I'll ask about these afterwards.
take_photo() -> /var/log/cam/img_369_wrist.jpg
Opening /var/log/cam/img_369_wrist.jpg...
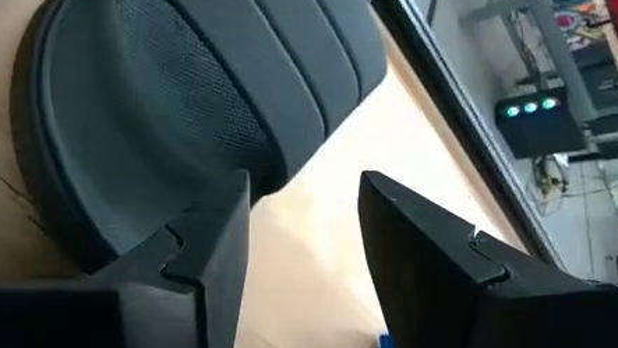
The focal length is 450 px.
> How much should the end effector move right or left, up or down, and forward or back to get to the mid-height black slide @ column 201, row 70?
Travel 0.032 m to the left, 0.020 m up and 0.041 m forward.
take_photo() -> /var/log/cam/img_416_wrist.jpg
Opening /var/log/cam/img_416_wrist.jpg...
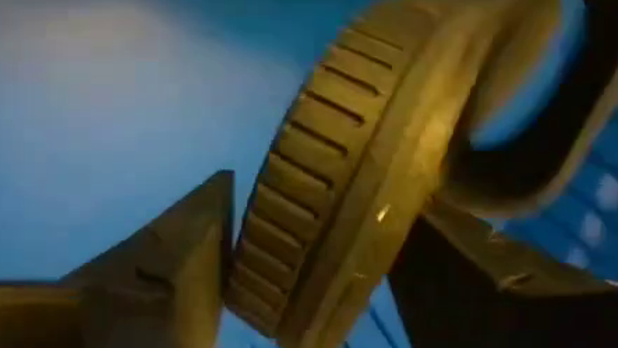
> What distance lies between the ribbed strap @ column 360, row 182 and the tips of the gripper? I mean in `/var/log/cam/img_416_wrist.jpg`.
roughly 0.038 m
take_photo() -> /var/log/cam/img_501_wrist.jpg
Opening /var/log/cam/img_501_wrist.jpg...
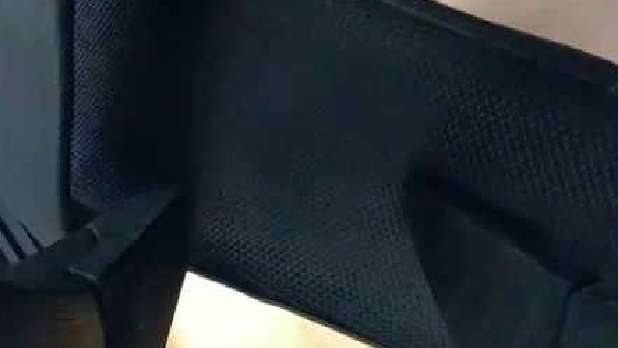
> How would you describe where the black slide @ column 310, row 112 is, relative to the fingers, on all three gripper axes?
It needs 0.001 m to the left, 0.020 m up and 0.003 m forward.
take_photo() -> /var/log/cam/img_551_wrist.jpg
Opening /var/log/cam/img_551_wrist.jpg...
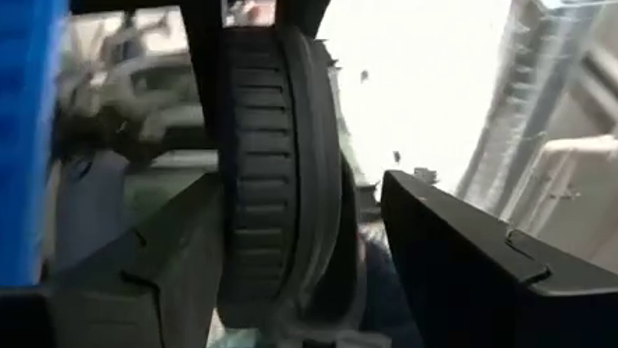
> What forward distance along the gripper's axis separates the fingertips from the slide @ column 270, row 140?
Approx. 0.009 m.
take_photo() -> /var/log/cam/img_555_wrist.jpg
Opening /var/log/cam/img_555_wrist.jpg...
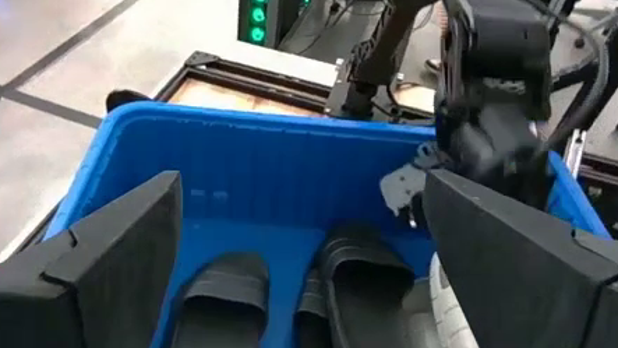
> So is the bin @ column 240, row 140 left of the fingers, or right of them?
Left.
